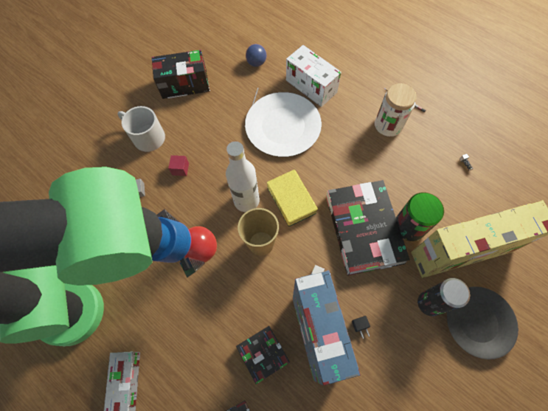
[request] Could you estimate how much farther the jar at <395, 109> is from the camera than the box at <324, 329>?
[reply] About 0.273 m further away.
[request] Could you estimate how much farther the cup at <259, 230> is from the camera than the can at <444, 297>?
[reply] About 0.183 m further away.
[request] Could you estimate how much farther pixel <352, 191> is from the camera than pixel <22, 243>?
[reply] About 0.462 m further away.
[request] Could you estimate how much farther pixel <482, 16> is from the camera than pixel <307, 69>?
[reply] About 0.162 m further away.
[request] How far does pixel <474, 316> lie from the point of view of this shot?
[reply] Pixel <474, 316> sits about 0.781 m away.
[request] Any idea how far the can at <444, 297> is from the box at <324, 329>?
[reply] They're about 0.241 m apart.
